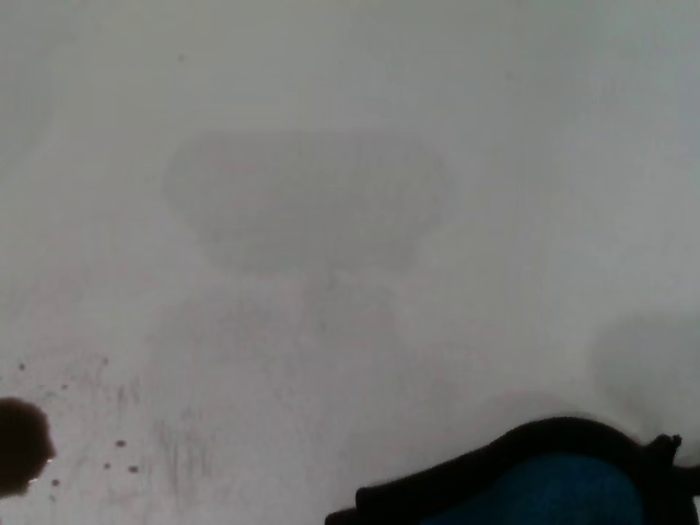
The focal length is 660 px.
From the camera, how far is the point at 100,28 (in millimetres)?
293

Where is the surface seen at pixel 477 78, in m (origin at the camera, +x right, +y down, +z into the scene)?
(0.049, -0.076, 0.270)

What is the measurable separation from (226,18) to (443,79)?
0.322 feet

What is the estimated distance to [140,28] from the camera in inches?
11.47

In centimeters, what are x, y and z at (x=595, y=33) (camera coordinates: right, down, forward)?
(9.8, -9.5, 27.6)

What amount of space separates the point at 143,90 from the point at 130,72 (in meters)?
0.012

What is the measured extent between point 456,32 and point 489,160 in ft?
0.202

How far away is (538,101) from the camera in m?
0.265

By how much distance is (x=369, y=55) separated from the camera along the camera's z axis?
27.7 cm

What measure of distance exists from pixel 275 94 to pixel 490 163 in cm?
9.2

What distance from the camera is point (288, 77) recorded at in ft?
0.904

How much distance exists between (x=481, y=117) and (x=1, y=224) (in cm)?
19.2

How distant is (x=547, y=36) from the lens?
0.276 metres

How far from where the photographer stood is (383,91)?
270 millimetres

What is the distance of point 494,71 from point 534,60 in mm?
17

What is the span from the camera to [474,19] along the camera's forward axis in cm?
28.0

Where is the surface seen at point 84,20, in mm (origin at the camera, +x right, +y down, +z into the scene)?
(-121, -108, 296)

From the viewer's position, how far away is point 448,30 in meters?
0.279
